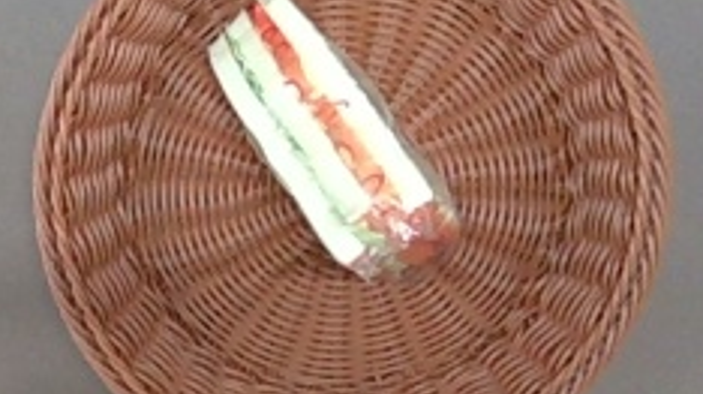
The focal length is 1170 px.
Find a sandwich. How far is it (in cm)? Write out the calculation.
Location: (334, 136)
Opposite edges: (273, 173), (376, 99)
Size in the image = √((376 - 273)² + (173 - 99)²) = 127 px
Actual size ≈ 5.3 cm
Distance = focal length · actual size / size in the image = 1170 · 5.3 / 127 = 48.8 cm
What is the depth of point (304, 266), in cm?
59.3
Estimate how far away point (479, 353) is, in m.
0.595
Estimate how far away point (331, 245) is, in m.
0.478
